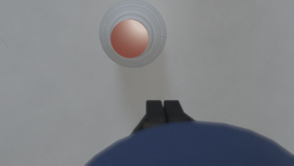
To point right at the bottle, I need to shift 2 cm left and 4 cm up.
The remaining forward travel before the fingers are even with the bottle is 8 cm.
